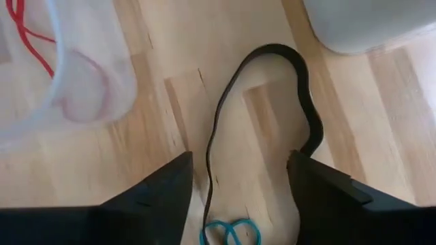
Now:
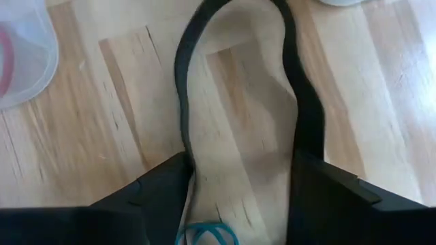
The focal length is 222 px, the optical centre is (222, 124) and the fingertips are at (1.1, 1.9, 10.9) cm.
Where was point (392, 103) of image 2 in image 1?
[391, 131]
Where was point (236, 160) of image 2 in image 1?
[262, 169]
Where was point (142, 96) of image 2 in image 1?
[192, 121]
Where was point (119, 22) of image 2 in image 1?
[179, 66]
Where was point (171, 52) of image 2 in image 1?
[216, 88]
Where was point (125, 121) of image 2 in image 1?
[180, 138]
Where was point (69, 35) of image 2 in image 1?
[144, 75]
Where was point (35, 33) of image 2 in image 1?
[122, 75]
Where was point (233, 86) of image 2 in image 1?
[261, 114]
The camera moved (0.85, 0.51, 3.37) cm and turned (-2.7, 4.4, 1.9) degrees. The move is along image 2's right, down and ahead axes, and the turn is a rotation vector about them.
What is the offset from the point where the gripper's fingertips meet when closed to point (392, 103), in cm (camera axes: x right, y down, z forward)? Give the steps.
Match in image 1: (391, 131)
Lens distortion: small
Without the rotation = (391, 131) rotated by (2.7, -4.4, -1.9) degrees = (366, 115)
Disparity in x = 366 − 392 = -26 px
Pixels from centre = 366 − 222 = 144 px
Depth = (focal length × move right − pixels from centre × move ahead) ÷ disparity = (222 × 0.85 − 144 × 3.37) ÷ (-26) = (188.7 − 485.28) ÷ (-26) = -296.58 ÷ (-26) = 11.4 cm
Right of the camera = (x − centre x) × depth ÷ focal length = (392 − 222) × 11.4 ÷ 222 = 8.7 cm
Down from the camera = (y − centre y) × depth ÷ focal length = (103 − 124) × 11.4 ÷ 222 = -1.1 cm
Offset = (right, down, depth) − fingertips = (8.7, -1.1, 11.4) − (1.1, 1.9, 10.9) = (7.6, -3.0, 0.5) cm
Is that point where the fingertips would close? no
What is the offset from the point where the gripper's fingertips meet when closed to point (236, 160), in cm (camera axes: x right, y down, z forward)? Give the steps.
Match in image 1: (262, 169)
Lens distortion: small
Without the rotation = (262, 169) rotated by (2.7, -4.4, -1.9) degrees = (246, 157)
Disparity in x = 246 − 236 = 10 px
Pixels from centre = 246 − 222 = 24 px
Depth = (focal length × move right − pixels from centre × move ahead) ÷ disparity = (222 × 0.85 − 24 × 3.37) ÷ 10 = (188.7 − 80.88) ÷ 10 = 107.82 ÷ 10 = 10.8 cm
Right of the camera = (x − centre x) × depth ÷ focal length = (236 − 222) × 10.8 ÷ 222 = 0.7 cm
Down from the camera = (y − centre y) × depth ÷ focal length = (160 − 124) × 10.8 ÷ 222 = 1.8 cm
Offset = (right, down, depth) − fingertips = (0.7, 1.8, 10.8) − (1.1, 1.9, 10.9) = (-0.4, -0.1, -0.1) cm
Is that point where the fingertips would close? yes
